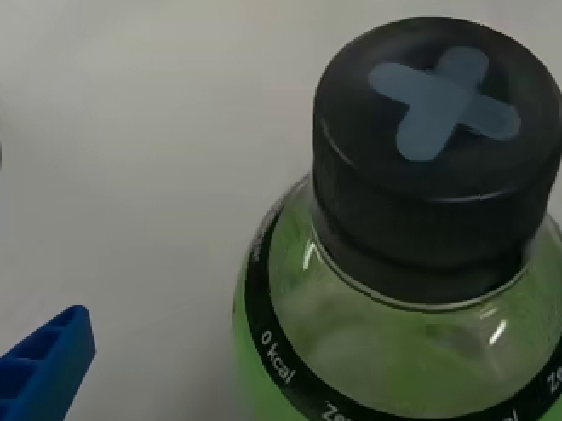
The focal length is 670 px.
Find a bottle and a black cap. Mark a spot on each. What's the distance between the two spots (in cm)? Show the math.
Bottle: pixel (412, 324), depth ~ 9.0 cm
Black cap: pixel (421, 161), depth ~ 7.2 cm
Gap across the image ~ 2.3 cm
Depth gap = 9.0 - 7.2 = 1.8 cm
Total distance = sqrt(gap across the image**2 + depth gap**2) = sqrt(2.3**2 + 1.8**2) = 2.9 cm
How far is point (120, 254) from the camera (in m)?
0.295
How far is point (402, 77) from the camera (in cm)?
8.0
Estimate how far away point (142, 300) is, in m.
0.281
